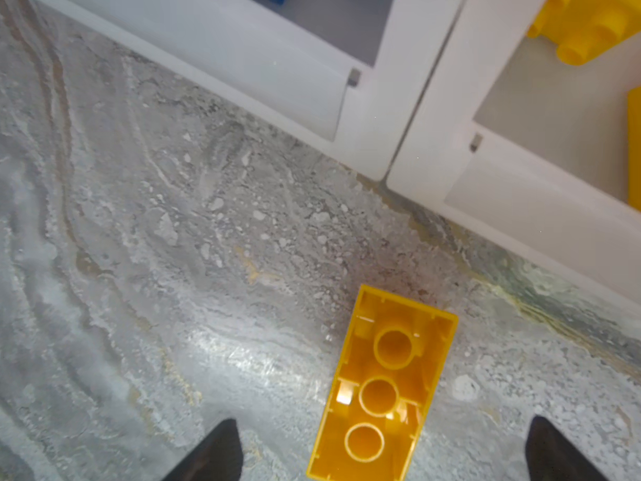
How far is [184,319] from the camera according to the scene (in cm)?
14.5

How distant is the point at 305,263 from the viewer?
134 mm

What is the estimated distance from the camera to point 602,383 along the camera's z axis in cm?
11.9

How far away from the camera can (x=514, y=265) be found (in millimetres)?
119

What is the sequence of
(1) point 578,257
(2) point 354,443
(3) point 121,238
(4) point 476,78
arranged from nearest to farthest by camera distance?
(4) point 476,78, (1) point 578,257, (2) point 354,443, (3) point 121,238

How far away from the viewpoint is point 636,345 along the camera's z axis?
0.376 ft

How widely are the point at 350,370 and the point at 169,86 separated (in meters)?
0.111

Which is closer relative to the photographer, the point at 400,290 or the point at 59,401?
the point at 400,290

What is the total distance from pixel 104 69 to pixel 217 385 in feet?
0.376

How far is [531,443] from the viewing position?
0.277 feet

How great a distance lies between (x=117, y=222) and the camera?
0.474 ft

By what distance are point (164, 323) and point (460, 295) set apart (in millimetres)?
113

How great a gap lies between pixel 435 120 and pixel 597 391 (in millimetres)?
123

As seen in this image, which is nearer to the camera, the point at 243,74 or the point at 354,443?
the point at 243,74

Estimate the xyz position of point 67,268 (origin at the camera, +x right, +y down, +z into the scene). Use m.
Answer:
(-0.093, 0.010, 0.151)

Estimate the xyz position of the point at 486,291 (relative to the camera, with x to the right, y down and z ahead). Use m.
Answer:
(0.062, 0.018, 0.122)

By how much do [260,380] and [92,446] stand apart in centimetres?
7.6

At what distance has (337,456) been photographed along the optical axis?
11.9 cm

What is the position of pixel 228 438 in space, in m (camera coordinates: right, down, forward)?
(-0.022, 0.047, 0.095)

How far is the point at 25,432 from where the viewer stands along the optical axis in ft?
0.543

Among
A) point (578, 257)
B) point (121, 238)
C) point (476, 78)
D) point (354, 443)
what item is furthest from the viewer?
point (121, 238)

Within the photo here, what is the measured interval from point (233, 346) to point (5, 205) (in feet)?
0.317

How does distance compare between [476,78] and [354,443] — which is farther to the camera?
[354,443]
